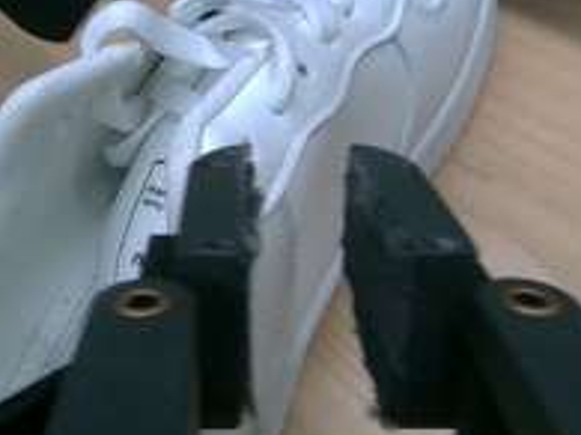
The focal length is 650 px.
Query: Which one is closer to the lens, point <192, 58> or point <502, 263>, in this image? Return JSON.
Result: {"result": "point <192, 58>"}
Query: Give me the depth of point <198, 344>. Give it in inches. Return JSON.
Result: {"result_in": 3.0}
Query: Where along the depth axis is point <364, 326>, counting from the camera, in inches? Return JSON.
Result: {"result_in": 3.7}
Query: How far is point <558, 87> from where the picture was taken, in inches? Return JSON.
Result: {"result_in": 9.1}
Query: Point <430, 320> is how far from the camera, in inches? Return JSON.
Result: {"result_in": 3.1}
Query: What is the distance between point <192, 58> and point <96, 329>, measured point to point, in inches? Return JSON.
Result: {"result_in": 4.2}
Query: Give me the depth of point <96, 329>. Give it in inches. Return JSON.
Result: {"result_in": 2.6}
